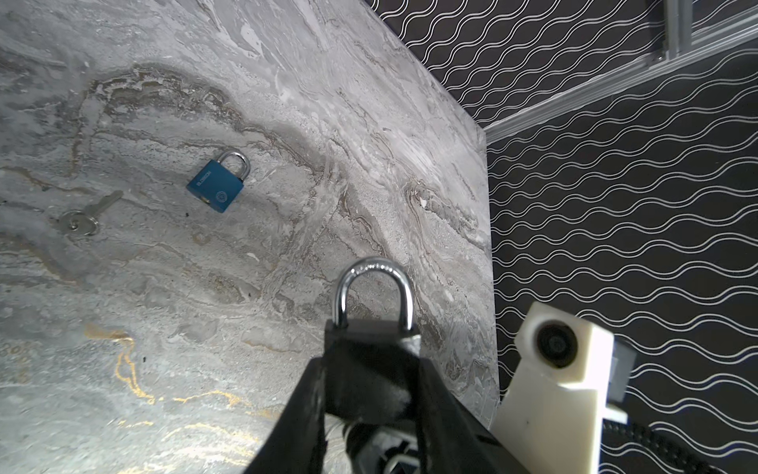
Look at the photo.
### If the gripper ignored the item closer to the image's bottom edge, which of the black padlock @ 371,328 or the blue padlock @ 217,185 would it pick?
the blue padlock

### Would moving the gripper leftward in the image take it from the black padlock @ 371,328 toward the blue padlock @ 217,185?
yes

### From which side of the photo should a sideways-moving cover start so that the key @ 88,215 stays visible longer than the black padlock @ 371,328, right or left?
right

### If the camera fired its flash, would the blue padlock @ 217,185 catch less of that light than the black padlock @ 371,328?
yes

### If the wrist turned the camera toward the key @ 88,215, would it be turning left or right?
left

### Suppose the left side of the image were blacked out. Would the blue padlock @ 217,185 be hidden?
yes

